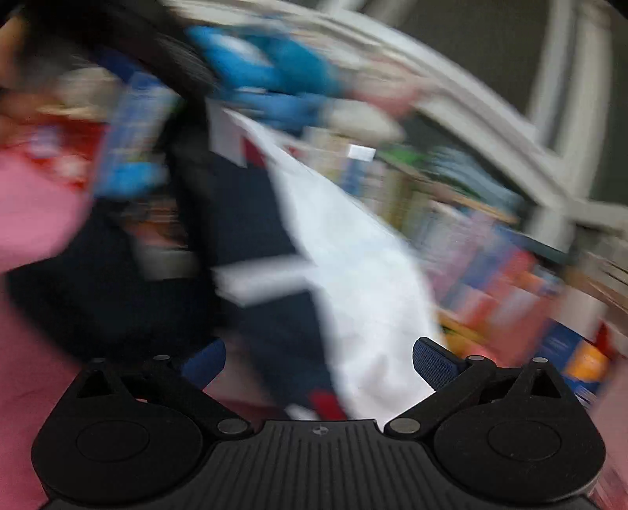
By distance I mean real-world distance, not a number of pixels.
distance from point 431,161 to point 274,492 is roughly 25 inches
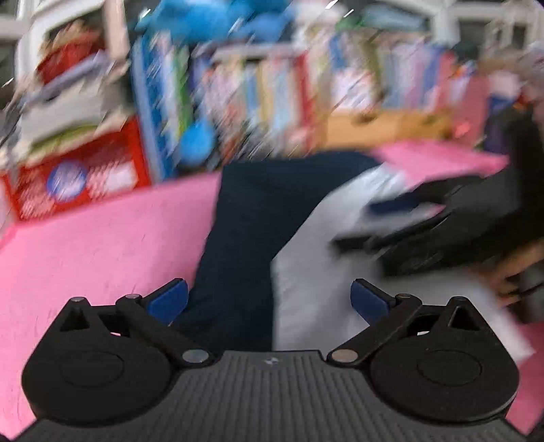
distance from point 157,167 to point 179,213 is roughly 6 inches
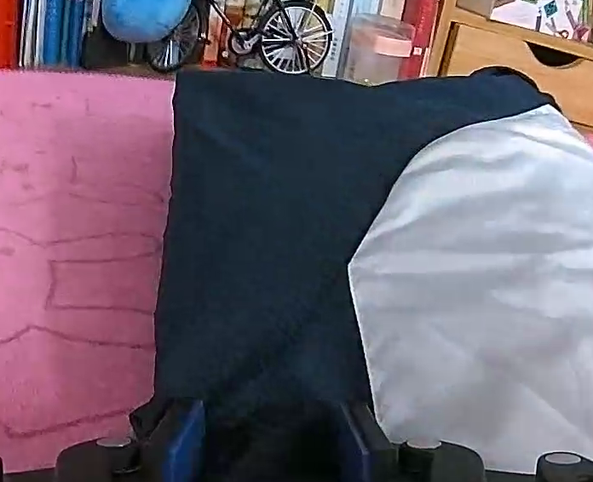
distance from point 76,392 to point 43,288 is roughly 2 inches
